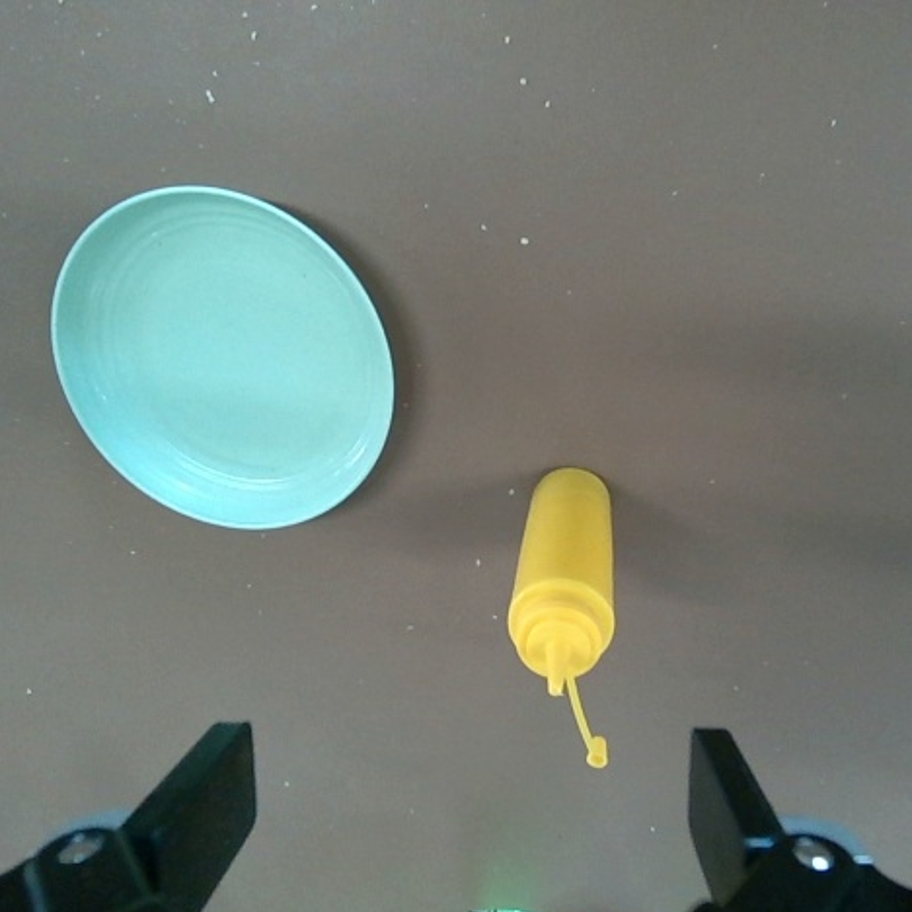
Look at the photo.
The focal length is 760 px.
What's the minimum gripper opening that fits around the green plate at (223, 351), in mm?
Approximately 200 mm.
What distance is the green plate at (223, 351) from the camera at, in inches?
Approximately 17.6 in.
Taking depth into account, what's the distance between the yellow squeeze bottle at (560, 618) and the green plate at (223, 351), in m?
Approximately 0.267 m.
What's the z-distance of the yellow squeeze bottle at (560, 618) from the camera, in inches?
Approximately 12.7 in.
